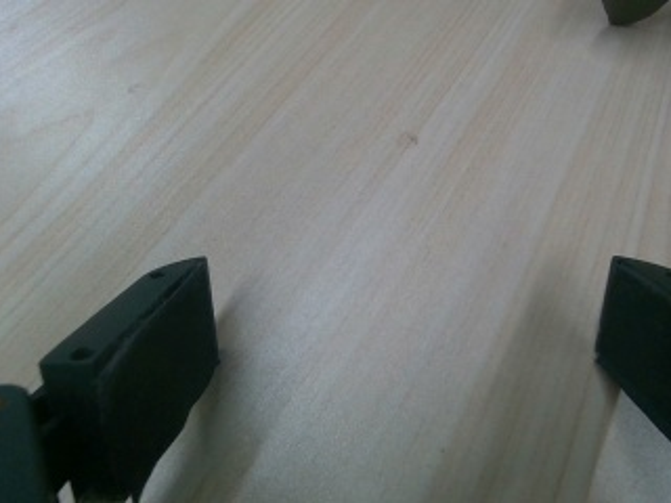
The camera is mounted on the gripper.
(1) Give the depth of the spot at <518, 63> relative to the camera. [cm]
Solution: 14.4 centimeters.
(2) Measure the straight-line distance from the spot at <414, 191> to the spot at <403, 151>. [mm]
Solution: 14 millimeters.
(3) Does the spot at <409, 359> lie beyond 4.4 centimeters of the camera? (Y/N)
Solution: Y.
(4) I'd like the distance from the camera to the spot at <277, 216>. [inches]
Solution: 4.7 inches.
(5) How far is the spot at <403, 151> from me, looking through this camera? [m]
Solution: 0.128 meters.
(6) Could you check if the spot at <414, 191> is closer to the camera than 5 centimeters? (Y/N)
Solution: N.
